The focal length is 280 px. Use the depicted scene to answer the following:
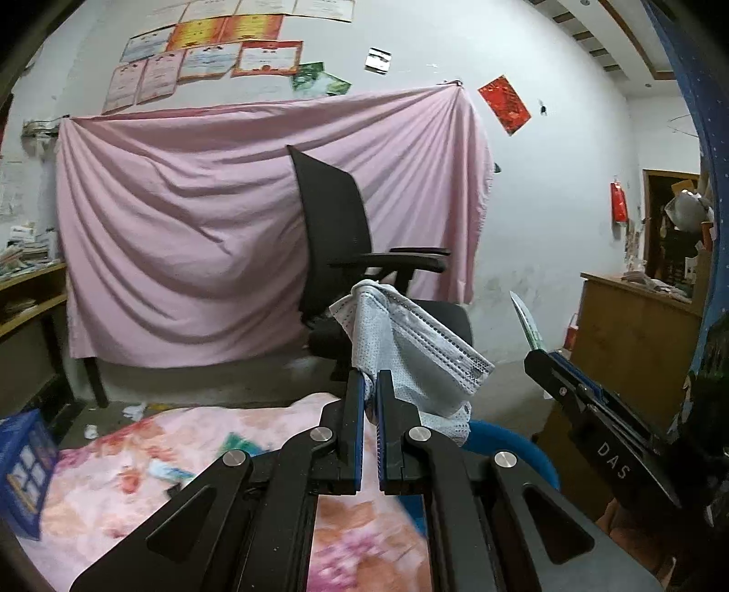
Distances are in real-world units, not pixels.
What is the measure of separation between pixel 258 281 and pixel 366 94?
2.839 ft

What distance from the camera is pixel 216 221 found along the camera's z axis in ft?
2.798

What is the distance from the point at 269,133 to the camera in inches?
32.78

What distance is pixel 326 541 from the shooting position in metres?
0.177

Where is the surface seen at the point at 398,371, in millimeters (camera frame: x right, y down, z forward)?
(14, 28, 118)

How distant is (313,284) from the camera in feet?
2.113

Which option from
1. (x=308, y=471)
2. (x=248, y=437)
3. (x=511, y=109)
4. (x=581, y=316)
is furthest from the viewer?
(x=511, y=109)

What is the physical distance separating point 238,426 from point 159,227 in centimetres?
86.8

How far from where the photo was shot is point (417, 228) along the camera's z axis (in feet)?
3.750

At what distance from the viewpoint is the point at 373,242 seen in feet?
3.563

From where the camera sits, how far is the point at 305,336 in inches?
41.91

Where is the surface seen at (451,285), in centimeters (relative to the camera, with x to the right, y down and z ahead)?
(37.3, -9.1, 117.4)

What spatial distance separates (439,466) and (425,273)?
1177mm

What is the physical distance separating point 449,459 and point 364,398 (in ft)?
0.145

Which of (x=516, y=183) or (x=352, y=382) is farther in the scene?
(x=516, y=183)

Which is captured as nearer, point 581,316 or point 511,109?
point 581,316

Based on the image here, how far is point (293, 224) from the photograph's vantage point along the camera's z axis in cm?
95.5

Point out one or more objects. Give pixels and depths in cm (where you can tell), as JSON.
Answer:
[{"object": "blue box", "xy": [23, 474]}, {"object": "floral pink cloth", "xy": [136, 455]}, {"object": "wooden cabinet", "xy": [638, 328]}, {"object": "black office chair", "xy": [355, 273]}, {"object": "grey-white face mask", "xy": [412, 346], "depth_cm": 11.4}]
